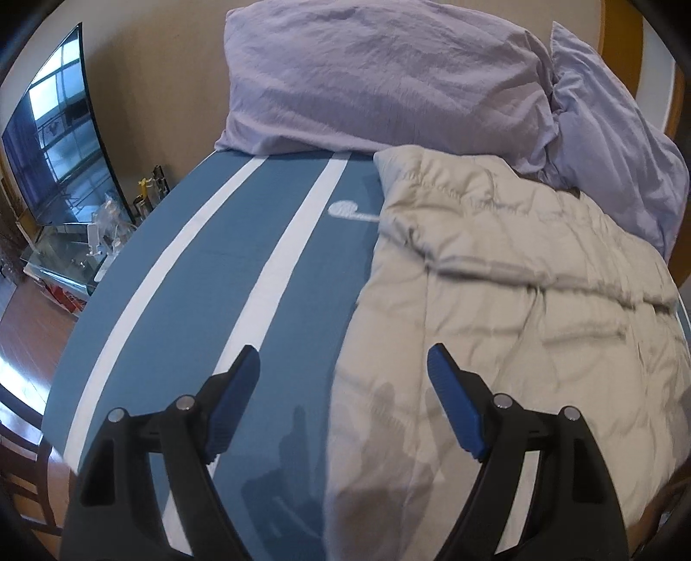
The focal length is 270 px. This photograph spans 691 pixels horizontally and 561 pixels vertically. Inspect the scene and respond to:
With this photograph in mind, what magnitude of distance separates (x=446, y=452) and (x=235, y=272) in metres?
0.22

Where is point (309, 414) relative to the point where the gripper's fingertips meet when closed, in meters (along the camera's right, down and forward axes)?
(-0.022, 0.051, 0.025)

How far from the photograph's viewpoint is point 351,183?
0.33 meters

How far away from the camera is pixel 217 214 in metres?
0.28

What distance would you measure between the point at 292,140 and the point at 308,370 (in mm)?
336

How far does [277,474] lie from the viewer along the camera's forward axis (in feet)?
0.42

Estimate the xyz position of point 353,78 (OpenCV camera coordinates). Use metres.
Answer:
(0.014, -0.294, 0.302)

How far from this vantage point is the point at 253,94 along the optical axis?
1.092ft

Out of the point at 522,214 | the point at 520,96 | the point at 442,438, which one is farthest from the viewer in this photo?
the point at 520,96

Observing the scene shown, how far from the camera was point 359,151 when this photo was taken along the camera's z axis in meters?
0.38

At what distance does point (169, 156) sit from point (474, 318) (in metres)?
0.86

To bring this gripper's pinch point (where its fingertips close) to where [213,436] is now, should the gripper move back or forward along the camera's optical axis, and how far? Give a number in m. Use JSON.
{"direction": "back", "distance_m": 0.068}

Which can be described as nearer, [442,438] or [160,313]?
[442,438]

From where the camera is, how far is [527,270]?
181 millimetres

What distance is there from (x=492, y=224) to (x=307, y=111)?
31.1 centimetres

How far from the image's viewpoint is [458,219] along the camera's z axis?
221mm

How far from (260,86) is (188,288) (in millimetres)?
335

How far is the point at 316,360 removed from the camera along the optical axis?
0.591 ft

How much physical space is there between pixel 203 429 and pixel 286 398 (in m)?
0.10

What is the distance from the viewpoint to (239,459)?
13.1cm

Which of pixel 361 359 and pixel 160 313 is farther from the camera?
pixel 160 313

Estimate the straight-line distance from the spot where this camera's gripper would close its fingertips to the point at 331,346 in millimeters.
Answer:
59

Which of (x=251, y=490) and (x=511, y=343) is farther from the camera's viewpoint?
(x=511, y=343)

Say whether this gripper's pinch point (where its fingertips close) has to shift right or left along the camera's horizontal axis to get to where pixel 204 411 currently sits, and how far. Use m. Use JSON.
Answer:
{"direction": "left", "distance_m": 0.043}

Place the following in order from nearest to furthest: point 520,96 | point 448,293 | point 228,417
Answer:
point 228,417
point 448,293
point 520,96

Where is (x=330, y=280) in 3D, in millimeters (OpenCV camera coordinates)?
(-12, -1, 225)

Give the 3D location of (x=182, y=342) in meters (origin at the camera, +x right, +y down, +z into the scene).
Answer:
(-0.129, 0.049, 0.181)
